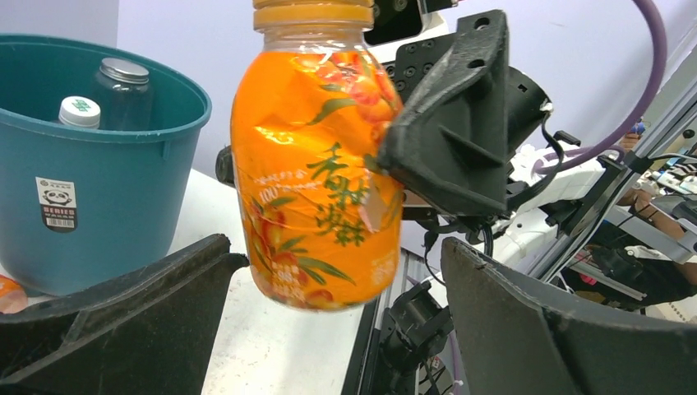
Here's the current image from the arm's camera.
The surface at <182, 56> is at a depth of 74.3 cm.
The depth of the surface at <576, 171> is 40.4 cm.
The distance from the camera to the surface at <272, 327> is 54.2 cm.
The distance from the camera to the surface at <477, 28> is 17.0 cm.
